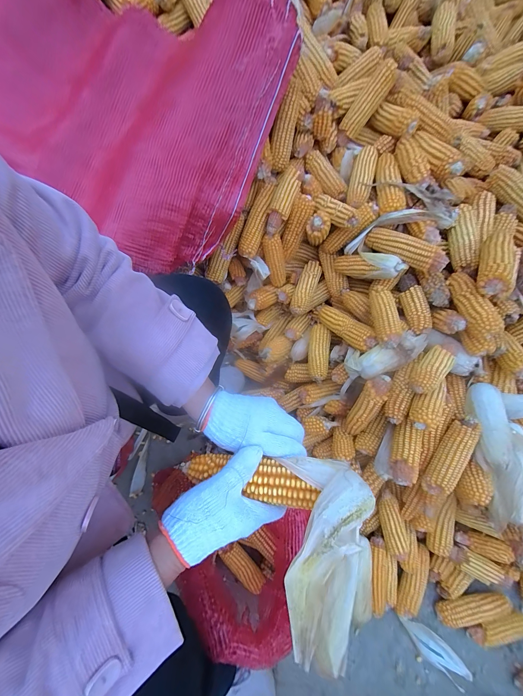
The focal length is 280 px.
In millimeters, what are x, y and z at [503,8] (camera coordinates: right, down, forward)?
(652, -919, 934)

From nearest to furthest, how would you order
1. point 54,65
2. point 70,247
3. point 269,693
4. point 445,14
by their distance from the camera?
point 70,247, point 269,693, point 54,65, point 445,14

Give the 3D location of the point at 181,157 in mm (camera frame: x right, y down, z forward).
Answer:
(-139, -313, 495)

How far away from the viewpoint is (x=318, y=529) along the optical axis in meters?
0.225

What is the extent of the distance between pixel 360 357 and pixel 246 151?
431mm

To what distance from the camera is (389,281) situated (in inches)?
24.13

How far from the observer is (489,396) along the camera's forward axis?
55.9 centimetres

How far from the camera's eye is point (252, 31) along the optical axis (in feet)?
1.648

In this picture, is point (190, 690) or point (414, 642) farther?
point (414, 642)

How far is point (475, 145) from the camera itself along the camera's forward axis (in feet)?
2.395

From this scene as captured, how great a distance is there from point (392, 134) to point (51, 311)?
72.2 centimetres

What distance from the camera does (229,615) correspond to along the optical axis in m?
0.397

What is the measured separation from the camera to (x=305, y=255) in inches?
29.18

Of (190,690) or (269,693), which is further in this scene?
(269,693)

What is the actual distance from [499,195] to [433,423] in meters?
0.490

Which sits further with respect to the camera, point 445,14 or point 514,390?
point 445,14

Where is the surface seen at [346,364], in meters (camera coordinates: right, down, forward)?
(0.167, 0.041, 0.591)

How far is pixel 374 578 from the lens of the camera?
0.563 metres

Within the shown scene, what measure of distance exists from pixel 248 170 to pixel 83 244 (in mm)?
373

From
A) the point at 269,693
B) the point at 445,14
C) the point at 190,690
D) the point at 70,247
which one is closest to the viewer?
the point at 70,247

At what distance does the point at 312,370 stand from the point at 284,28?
0.593 metres

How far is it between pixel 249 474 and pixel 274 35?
0.665 meters

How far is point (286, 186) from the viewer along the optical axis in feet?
2.023
